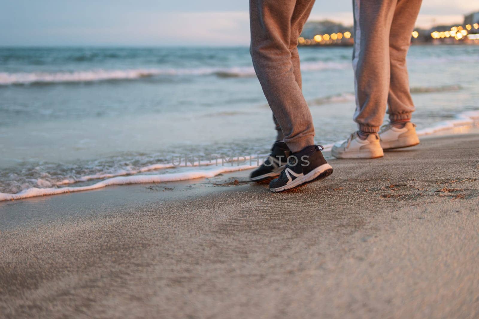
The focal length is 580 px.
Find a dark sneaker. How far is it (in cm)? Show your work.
Position in the image: (302, 169)
Edges: (269, 188), (323, 157)
Size in pixels = √((323 - 269)² + (188 - 157)²) = 62 px
Actual size ≈ 23.9 cm
Distance from the camera = focal length · actual size / size in pixels = 580 · 23.9 / 62 = 223.6 cm
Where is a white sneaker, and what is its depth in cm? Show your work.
Position in the image: (358, 147)
Edges: (331, 150), (380, 145)
Size in pixels = √((380 - 331)² + (150 - 145)²) = 49 px
Actual size ≈ 25.1 cm
Distance from the camera = focal length · actual size / size in pixels = 580 · 25.1 / 49 = 297.1 cm
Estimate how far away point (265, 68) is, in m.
2.203
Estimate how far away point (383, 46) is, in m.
2.736
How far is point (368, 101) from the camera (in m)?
2.789
